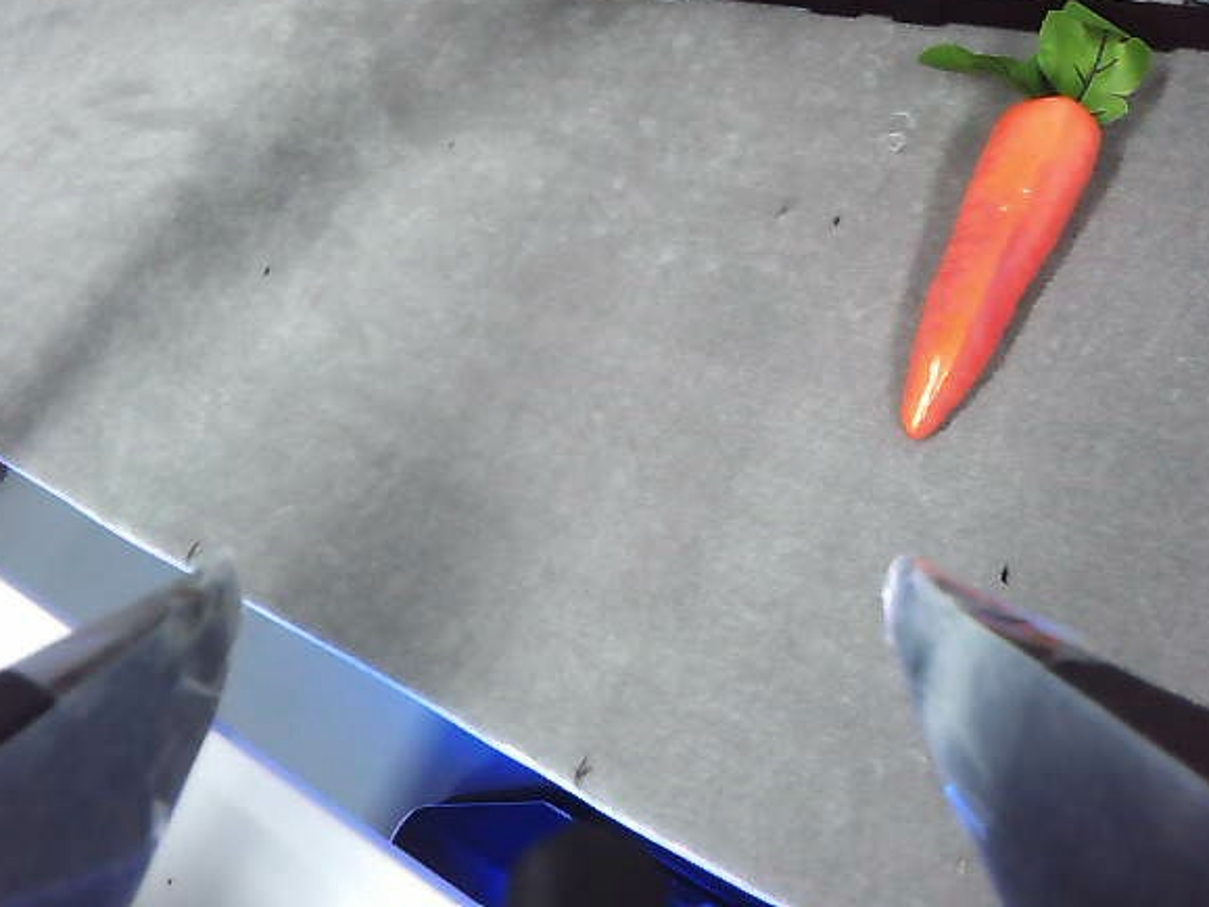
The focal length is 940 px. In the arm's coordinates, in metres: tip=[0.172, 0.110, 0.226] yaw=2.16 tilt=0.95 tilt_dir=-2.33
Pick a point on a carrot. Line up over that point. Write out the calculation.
Carrot: at (994, 262)
Where the gripper would land: (759, 808)
Offset right in the image: about 0.106 m
Offset up in the image: about 0.175 m
Image right, in the arm's axes = (cos(yaw), sin(yaw)) = (cos(2.16), sin(2.16)) = (-0.556, 0.831)
Image up, in the arm's axes = (-sin(yaw), cos(yaw)) = (-0.831, -0.556)
Move = offset right * image right + offset up * image up = 0.106 * (-0.556, 0.831) + 0.175 * (-0.831, -0.556) = (-0.204, -0.009) m
New position = tip + move = (0.172, 0.110) + (-0.204, -0.009) = (-0.032, 0.101) m
Length of the move = sqrt((-0.204)^2 + (-0.009)^2) = 0.204 m
Lined up to begin with (within 0.02 m)? 0.204 >= 0.02, so no
